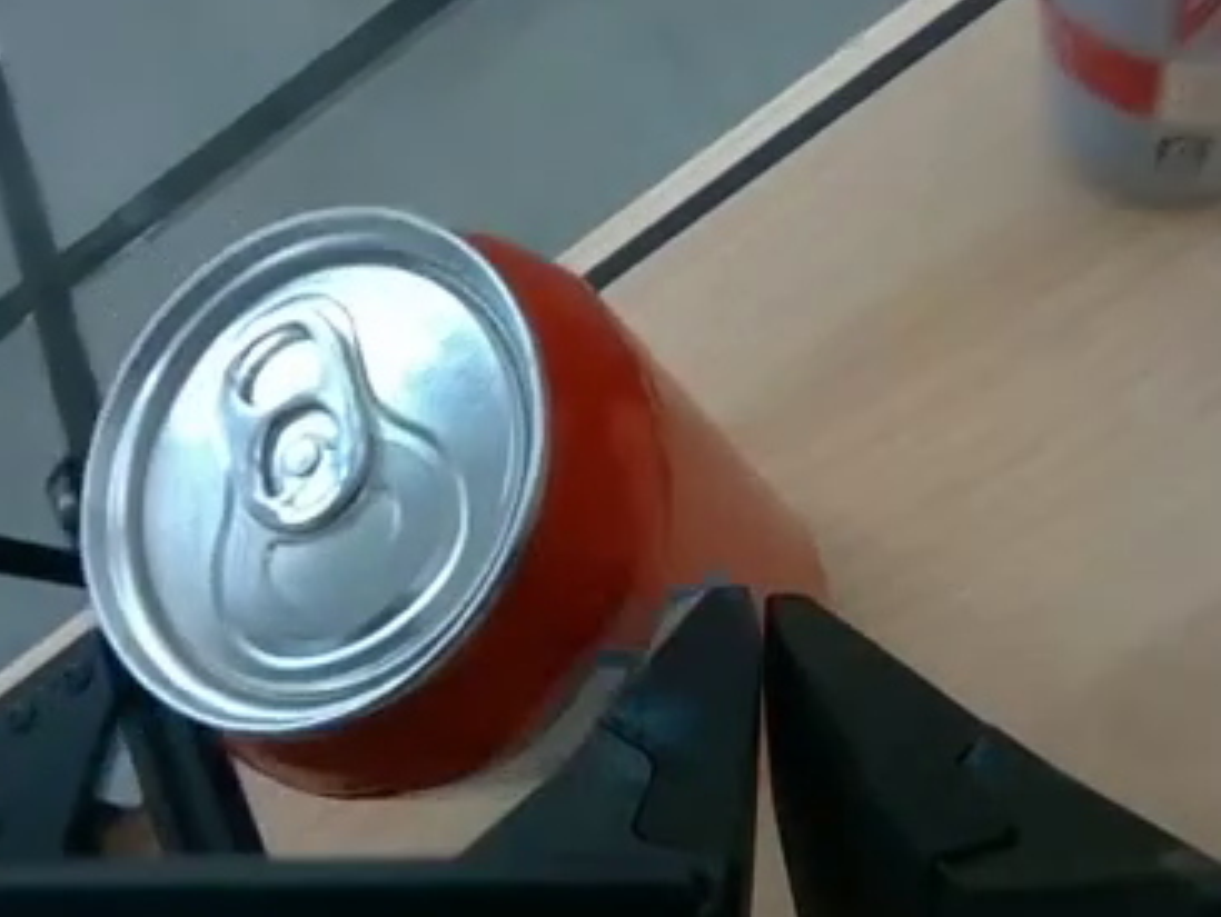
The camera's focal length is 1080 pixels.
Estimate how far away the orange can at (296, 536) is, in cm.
10.7
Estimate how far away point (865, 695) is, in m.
0.079
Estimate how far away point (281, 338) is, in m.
0.111
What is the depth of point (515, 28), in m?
1.448
